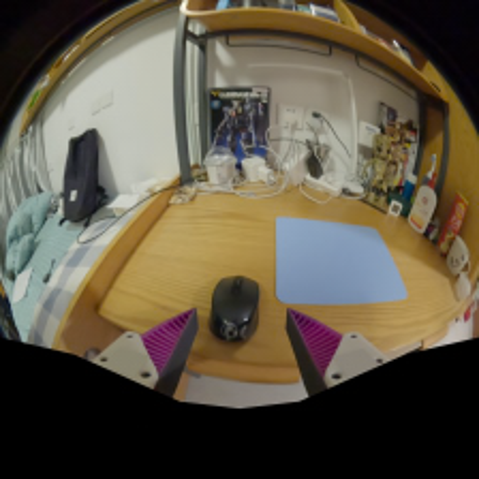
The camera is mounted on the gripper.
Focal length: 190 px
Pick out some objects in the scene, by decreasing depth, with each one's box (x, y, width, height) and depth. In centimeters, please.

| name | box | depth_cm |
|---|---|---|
| white power adapter | [242, 156, 23, 26] | 52.9 |
| white power strip | [304, 173, 38, 24] | 51.2 |
| book | [207, 86, 62, 79] | 50.8 |
| blue mouse pad | [276, 218, 130, 88] | 30.7 |
| black computer mouse | [210, 276, 49, 66] | 22.6 |

